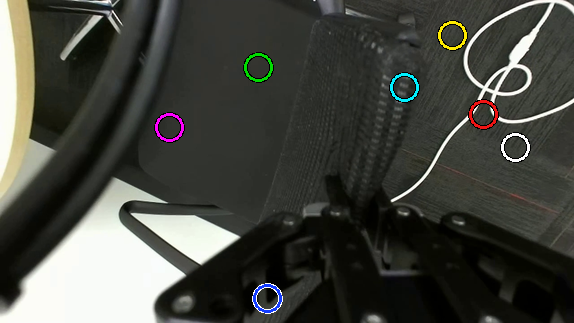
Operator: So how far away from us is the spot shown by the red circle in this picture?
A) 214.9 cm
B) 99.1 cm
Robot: B
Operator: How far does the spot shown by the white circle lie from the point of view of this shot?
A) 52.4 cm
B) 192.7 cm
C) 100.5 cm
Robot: C
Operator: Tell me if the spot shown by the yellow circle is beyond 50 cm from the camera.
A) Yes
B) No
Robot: A
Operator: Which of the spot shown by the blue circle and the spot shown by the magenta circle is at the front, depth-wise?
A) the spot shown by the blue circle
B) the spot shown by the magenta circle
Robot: A
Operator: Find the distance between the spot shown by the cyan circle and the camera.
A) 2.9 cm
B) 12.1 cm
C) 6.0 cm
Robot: B
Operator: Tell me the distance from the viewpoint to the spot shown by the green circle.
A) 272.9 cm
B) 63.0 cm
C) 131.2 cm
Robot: B
